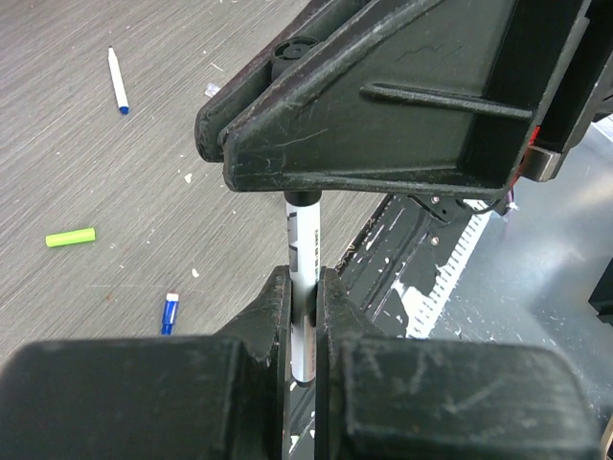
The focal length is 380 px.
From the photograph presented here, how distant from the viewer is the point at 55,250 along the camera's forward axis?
1.173 feet

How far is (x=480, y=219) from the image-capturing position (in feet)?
1.677

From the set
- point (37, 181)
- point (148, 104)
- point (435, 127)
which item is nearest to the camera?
point (435, 127)

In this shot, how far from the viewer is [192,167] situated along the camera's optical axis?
420mm

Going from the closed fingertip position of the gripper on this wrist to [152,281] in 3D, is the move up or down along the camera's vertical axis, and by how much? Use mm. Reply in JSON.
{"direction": "down", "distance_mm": 33}

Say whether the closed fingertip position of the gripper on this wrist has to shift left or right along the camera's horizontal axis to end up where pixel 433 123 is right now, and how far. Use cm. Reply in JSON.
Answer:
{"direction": "right", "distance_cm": 3.8}

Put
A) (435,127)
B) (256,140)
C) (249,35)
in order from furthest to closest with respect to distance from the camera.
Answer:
1. (249,35)
2. (435,127)
3. (256,140)

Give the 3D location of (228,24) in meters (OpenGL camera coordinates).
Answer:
(-0.102, 0.271, -0.486)

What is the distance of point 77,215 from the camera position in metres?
0.372

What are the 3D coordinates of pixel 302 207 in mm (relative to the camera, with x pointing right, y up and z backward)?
(-1, 7, -111)

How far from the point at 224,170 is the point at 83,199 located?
35.8 cm

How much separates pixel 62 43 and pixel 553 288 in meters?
0.687

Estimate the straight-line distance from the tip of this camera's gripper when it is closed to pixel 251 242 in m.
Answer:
0.272

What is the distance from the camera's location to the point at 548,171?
4.47 inches

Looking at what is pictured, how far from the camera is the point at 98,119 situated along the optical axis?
0.404 metres

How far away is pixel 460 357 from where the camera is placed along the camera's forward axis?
3.4 cm

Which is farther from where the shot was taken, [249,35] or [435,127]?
[249,35]

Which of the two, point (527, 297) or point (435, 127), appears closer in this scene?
point (435, 127)

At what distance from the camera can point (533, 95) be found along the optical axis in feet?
0.325

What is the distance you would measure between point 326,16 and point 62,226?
0.364m

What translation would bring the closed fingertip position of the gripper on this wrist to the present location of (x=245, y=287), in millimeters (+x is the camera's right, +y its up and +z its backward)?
(-63, -43, -250)

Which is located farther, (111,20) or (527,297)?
(527,297)

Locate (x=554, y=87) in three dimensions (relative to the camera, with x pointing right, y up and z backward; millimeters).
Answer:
(67, 39, -100)

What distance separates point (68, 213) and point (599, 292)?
680mm

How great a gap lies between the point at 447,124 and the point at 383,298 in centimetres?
35.4

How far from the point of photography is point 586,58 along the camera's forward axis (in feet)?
0.330

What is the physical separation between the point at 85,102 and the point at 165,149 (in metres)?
0.098
